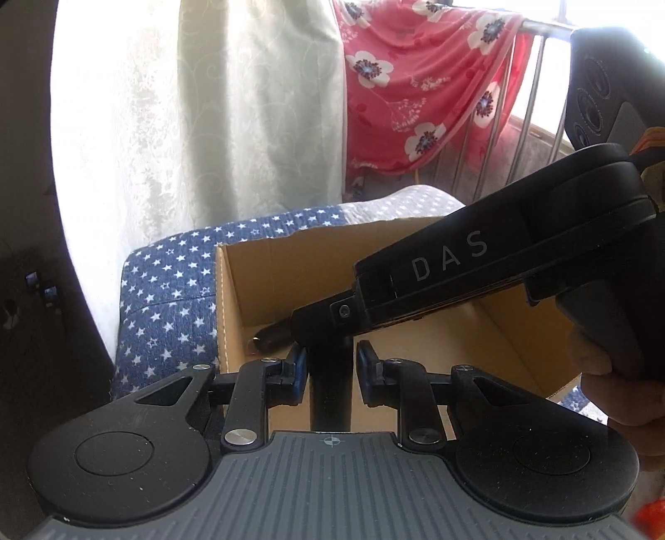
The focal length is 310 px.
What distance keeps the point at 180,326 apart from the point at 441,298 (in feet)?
1.07

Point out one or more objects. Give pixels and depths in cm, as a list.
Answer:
- pale curtain (249, 104): 80.5 cm
- red floral cloth (415, 83): 109.9 cm
- metal railing (536, 96): 81.1 cm

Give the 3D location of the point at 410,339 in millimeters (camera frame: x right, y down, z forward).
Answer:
(84, 71, 324)

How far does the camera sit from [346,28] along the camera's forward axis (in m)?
1.14

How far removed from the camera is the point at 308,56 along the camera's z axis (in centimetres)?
83.0

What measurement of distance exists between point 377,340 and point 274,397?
237 mm

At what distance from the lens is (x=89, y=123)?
0.802 feet

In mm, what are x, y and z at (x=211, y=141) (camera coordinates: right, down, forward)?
(-335, -365, 759)

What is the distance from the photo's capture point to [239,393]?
7.9cm

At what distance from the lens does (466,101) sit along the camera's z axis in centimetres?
100.4

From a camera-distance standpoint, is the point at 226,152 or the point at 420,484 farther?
the point at 226,152

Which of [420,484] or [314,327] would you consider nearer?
[420,484]

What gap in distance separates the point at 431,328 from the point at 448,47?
1215 millimetres

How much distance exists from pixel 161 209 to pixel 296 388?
0.52m

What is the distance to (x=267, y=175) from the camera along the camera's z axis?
40.47 inches

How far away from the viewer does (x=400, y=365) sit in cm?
10.0

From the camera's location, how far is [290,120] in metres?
0.95
